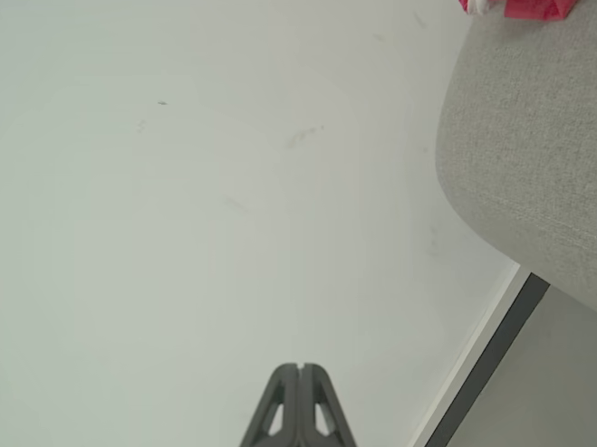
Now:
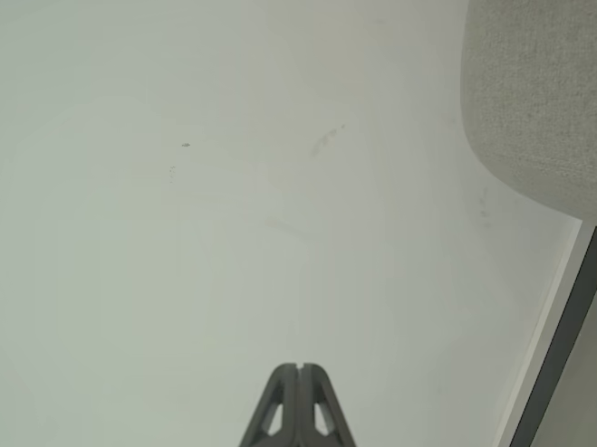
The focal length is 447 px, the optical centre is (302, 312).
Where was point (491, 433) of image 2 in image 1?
out of view
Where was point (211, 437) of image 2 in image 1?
[125, 408]
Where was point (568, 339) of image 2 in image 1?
[484, 374]
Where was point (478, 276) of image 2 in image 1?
[417, 299]
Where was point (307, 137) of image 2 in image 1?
[286, 128]
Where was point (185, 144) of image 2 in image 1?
[161, 103]
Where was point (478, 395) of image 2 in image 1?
[395, 411]
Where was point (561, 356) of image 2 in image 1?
[475, 389]
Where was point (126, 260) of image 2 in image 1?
[72, 207]
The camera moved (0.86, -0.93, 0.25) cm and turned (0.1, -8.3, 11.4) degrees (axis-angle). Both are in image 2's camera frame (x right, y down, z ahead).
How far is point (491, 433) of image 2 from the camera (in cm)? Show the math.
Match in image 1: out of view, so can't triangulate
Depth ≈ 72.6 cm
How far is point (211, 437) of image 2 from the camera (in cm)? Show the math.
Match in image 1: (125, 408)
Lens distortion: small
With the camera's turn undone = (125, 408) rotated by (-0.1, 8.3, -11.4) degrees = (217, 430)
Disparity in y = 430 - 437 = -7 px, too small to triangulate
Depth ≈ 70.5 cm
